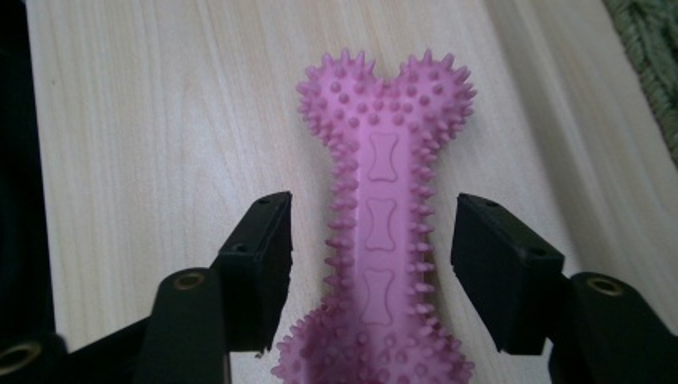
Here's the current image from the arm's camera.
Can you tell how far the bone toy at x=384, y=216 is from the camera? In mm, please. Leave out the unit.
89

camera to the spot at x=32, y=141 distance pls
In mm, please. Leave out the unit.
221

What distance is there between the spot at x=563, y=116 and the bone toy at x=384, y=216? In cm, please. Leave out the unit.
9.4

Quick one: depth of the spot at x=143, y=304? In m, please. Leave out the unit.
0.134

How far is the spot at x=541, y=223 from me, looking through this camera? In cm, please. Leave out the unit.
12.7

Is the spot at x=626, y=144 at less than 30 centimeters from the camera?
Yep

